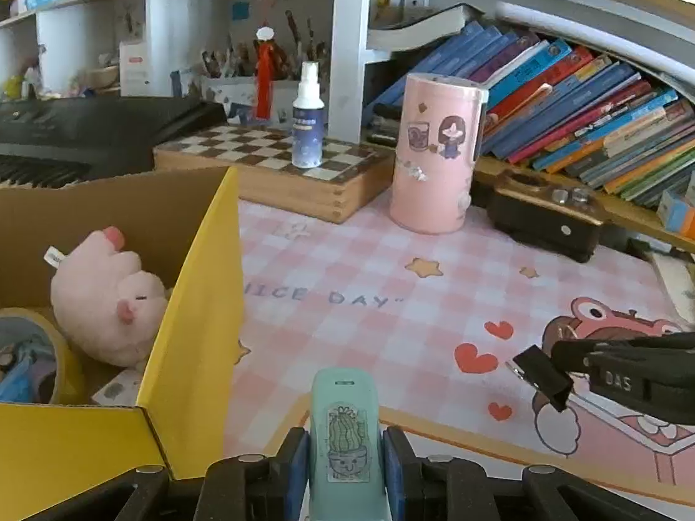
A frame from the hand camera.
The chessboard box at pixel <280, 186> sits 0.491m from the camera.
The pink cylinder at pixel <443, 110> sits 0.405m from the camera.
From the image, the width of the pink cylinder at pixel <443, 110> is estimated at 0.081m.
